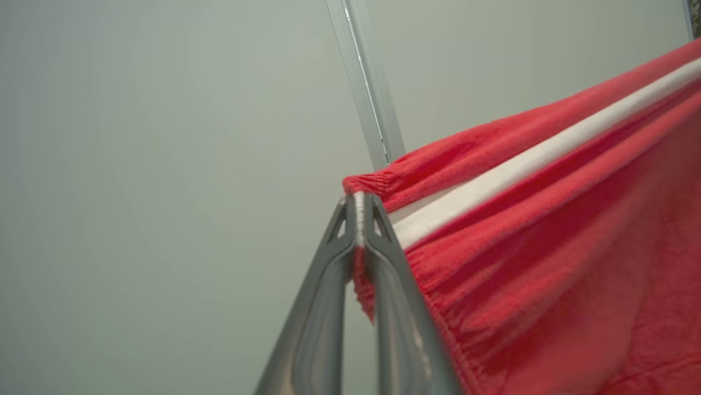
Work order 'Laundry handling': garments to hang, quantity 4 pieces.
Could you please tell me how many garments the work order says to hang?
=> The work order says to hang 4 pieces.
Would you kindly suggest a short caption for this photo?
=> Gripper holding striped red fabric
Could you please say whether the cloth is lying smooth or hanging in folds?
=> The cloth is hanging in loose folds.
What is the direct line distance between the point @ (165, 137) and the spot at pixel (94, 366) in mm?
=> 447 millimetres.
Tell me the distance from the viewpoint to the point @ (165, 137). I need it in mm.
=> 439 millimetres.
How far from the metal strip @ (367, 82) is the spot at pixel (252, 161) in mm?
=> 255 millimetres.
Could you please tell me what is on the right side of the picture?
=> Red fabric with a white stripe
